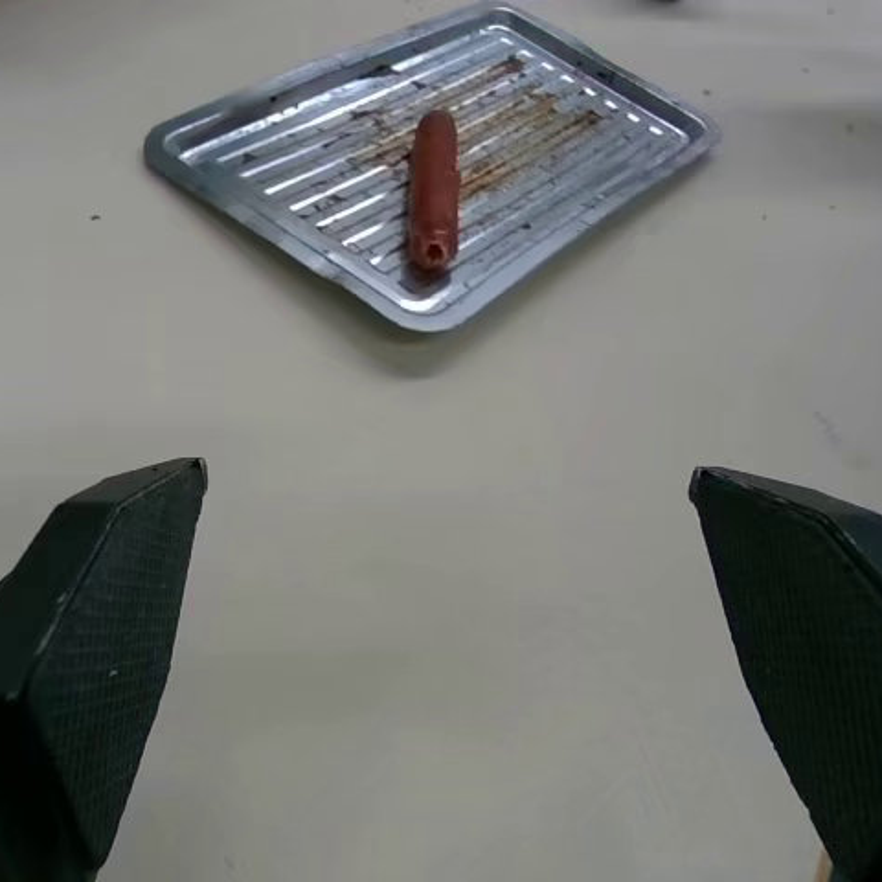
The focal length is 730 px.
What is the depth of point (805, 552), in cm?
7.4
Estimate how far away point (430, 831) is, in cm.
13.7
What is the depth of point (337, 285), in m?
0.228
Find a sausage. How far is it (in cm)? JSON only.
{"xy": [434, 182], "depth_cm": 25.3}
